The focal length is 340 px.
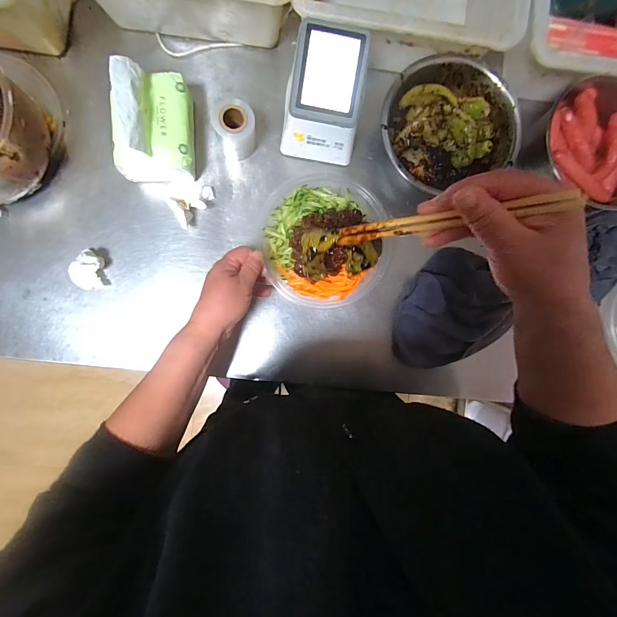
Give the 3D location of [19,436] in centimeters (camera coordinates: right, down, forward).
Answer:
(-94.2, 41.8, 111.0)

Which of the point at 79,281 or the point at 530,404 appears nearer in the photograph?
the point at 530,404

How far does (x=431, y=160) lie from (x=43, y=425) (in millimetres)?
1394

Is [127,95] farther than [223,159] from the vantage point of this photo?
No

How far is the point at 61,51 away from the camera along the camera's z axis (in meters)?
0.46

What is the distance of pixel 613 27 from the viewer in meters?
0.48

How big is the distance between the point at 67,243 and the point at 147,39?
0.991ft

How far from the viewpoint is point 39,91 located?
455 mm

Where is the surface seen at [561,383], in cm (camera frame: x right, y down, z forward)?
(20.4, 6.0, 27.5)

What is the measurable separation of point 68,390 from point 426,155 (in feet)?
4.32

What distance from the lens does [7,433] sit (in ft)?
3.62

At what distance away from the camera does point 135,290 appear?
0.47m

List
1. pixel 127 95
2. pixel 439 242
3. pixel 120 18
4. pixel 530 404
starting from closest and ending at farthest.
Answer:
pixel 439 242, pixel 530 404, pixel 127 95, pixel 120 18

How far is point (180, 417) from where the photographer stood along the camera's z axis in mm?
343

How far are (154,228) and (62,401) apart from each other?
1.04m

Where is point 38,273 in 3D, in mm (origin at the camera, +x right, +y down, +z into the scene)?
(-368, -48, 465)

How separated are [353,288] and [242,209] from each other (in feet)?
0.65

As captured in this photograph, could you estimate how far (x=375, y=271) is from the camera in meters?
0.43

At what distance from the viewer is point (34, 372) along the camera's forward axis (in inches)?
43.54

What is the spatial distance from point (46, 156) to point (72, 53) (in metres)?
0.16

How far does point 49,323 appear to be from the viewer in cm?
46.3

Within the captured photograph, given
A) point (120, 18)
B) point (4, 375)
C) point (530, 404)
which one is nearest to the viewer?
point (530, 404)

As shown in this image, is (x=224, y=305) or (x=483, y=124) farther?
(x=483, y=124)
